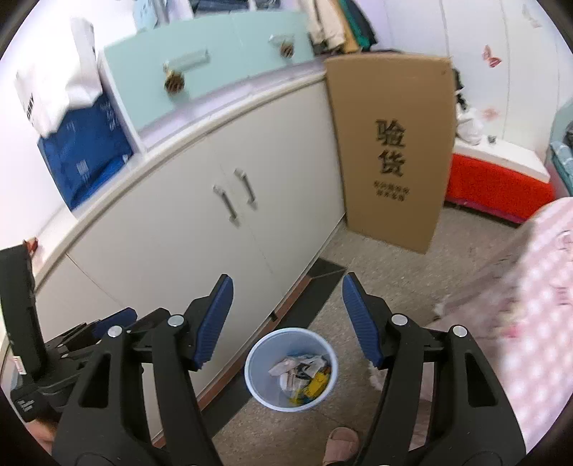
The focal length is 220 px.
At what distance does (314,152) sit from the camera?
75.3cm

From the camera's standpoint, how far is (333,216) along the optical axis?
101.4cm

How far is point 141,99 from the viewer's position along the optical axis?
35.5 cm

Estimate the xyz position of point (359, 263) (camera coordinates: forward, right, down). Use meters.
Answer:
(0.964, 0.330, 0.196)

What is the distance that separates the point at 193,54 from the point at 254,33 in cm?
22.6

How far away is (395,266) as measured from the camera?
2.933 ft

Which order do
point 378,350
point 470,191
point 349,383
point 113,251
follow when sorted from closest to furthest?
1. point 378,350
2. point 113,251
3. point 349,383
4. point 470,191

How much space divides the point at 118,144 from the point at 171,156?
208mm

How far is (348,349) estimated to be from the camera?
0.690 meters

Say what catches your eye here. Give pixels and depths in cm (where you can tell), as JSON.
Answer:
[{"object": "yellow wrapper", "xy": [317, 382], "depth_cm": 57.5}, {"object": "pale blue waste bin", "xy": [253, 380], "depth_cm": 48.4}, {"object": "red box", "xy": [501, 186]}, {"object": "tall cardboard box", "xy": [394, 151], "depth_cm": 68.9}]

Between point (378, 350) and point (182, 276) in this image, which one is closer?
point (378, 350)

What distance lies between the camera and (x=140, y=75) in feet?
1.067

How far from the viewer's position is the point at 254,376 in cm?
51.1

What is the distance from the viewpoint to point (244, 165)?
53.0cm

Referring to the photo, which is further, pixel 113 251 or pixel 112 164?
pixel 112 164

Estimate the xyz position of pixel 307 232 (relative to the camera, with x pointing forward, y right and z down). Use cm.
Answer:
(86.5, 7.8, 4.8)

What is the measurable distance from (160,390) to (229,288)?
0.069 meters

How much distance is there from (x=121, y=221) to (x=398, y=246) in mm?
1065
